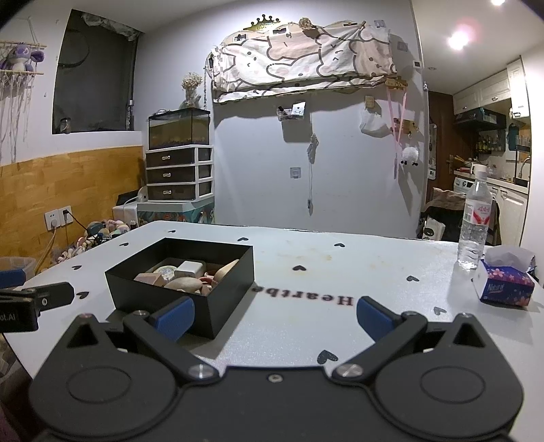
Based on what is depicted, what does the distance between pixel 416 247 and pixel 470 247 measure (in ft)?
0.548

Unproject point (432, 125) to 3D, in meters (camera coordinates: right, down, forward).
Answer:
(2.015, -1.439, 2.614)

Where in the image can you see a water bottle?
(473, 225)

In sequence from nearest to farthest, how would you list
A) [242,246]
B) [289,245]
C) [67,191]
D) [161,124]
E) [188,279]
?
1. [188,279]
2. [242,246]
3. [289,245]
4. [67,191]
5. [161,124]

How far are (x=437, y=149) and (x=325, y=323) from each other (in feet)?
10.937

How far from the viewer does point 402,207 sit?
1.153 m

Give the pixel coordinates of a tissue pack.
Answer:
(507, 285)

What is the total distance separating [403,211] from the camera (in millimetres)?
1156

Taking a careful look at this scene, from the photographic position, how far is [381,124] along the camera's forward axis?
1.056 m

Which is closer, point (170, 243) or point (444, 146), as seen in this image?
point (170, 243)

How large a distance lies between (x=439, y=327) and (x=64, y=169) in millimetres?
1433

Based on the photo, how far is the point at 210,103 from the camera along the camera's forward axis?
1245mm

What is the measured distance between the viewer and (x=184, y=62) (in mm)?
1188

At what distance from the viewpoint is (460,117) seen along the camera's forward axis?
223.0 centimetres

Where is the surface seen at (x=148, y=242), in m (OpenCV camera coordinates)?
(-0.368, 0.018, 0.653)

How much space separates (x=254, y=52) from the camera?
1075 millimetres

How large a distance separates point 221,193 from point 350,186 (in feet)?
2.320

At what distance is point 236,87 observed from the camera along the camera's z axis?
3.748 ft

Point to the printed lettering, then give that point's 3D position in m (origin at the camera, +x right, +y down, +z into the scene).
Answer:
(306,298), at (0.048, 0.101, 0.405)

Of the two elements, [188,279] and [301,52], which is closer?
[188,279]
